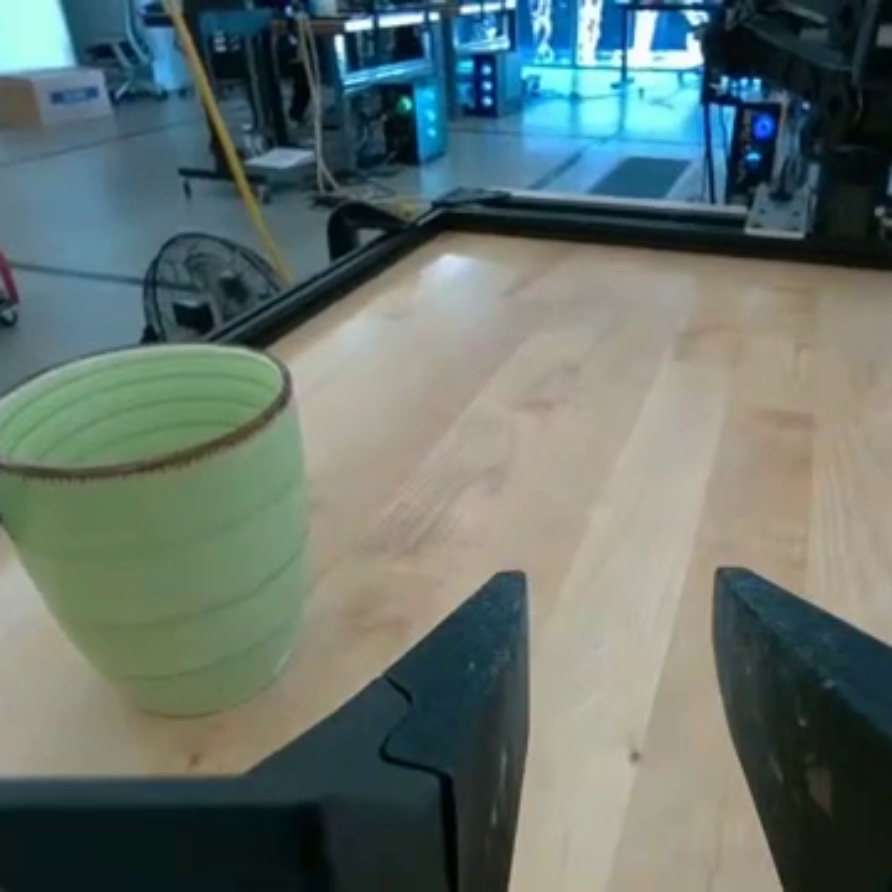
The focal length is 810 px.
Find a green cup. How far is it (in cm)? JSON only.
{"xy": [164, 499], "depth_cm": 21.2}
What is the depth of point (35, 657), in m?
0.289
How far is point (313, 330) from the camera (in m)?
0.561
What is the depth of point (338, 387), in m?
0.483
